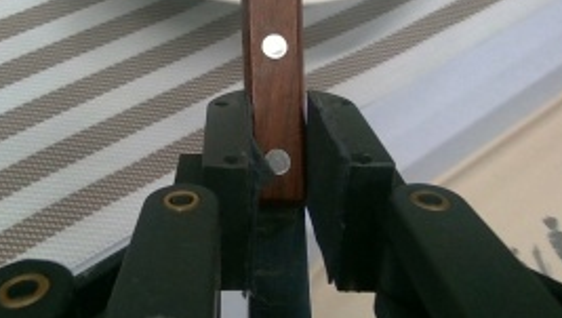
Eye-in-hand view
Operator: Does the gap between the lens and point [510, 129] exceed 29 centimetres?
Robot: no
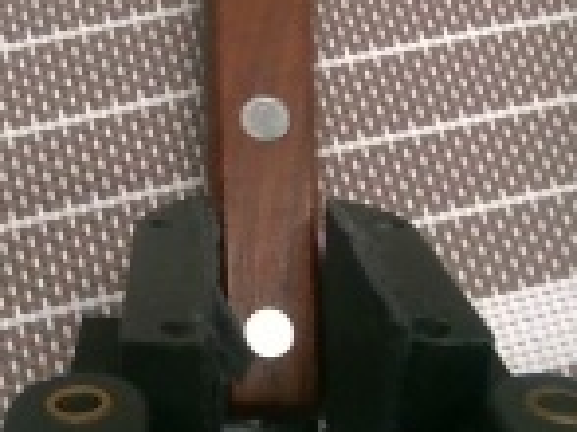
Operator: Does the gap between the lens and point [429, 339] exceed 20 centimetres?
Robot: no
